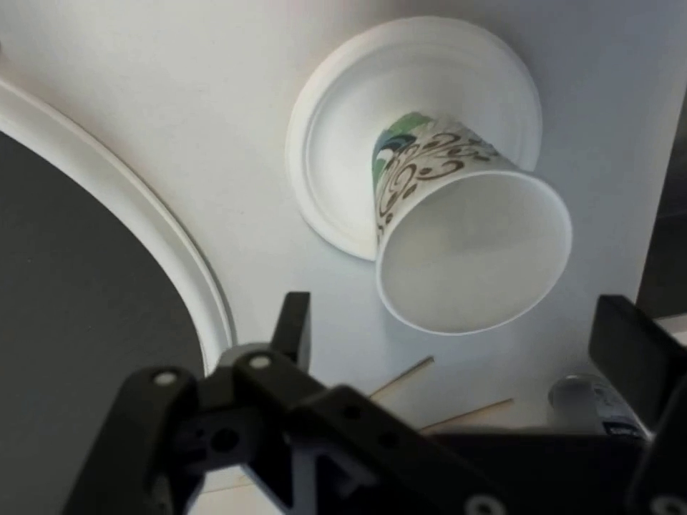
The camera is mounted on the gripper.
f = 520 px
> If you measured straight from the plate at column 329, row 164 to the cup at column 420, row 164 with a ruler, what would you get?
Around 0.097 m
> How far into the scene is the point at column 674, row 279, counting from the camera?
Around 0.625 m
> closer to camera: the cup at column 420, row 164 or the plate at column 329, row 164?
The cup
> How much distance separates the camera from the point at column 195, row 162?
Around 0.312 m
> At what distance from the camera does the point at column 75, row 434 appear?
Around 0.403 m
> Quick one: the point at column 213, row 206 nearer the lens than the point at column 677, row 310?
Yes
